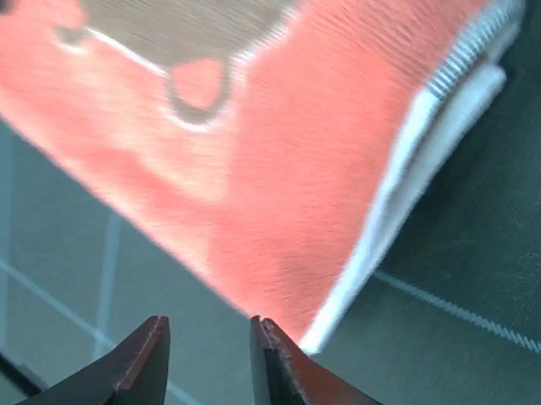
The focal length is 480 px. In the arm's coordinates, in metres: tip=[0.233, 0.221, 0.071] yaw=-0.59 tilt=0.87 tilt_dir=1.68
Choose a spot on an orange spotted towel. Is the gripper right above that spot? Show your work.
Orange spotted towel: pixel (265, 125)
Where the gripper would land: (268, 299)
Offset right in the image ≈ -0.004 m
Offset up in the image ≈ 0.062 m
Image right, in the arm's axes = (cos(yaw), sin(yaw)) = (cos(-0.59), sin(-0.59)) = (0.831, -0.556)
Image up, in the arm's axes = (-sin(yaw), cos(yaw)) = (0.556, 0.831)
Move = offset right · image right + offset up · image up = -0.004 · (0.831, -0.556) + 0.062 · (0.556, 0.831) = (0.031, 0.054) m
Target = tip + move = (0.233, 0.221) + (0.031, 0.054) = (0.264, 0.275) m
Length of the move = √(0.031² + 0.054²) = 0.062 m
Lined up (within 0.02 m)? 0.062 ≥ 0.02, so no
